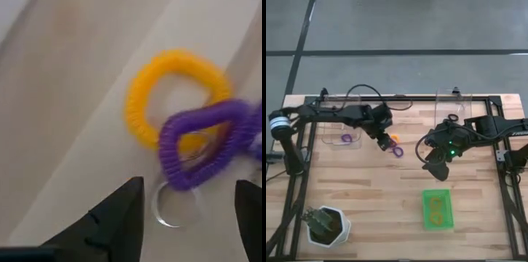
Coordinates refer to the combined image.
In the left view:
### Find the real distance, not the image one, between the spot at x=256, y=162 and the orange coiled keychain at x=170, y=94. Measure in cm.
6.1 cm

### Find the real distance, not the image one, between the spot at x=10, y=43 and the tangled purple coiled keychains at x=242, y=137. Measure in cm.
12.2 cm

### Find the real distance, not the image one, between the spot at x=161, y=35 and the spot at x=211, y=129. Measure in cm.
5.5 cm

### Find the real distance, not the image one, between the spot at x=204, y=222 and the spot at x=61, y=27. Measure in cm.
12.3 cm

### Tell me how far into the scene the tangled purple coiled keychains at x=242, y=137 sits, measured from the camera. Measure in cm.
14.5 cm

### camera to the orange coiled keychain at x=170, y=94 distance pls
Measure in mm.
149 mm

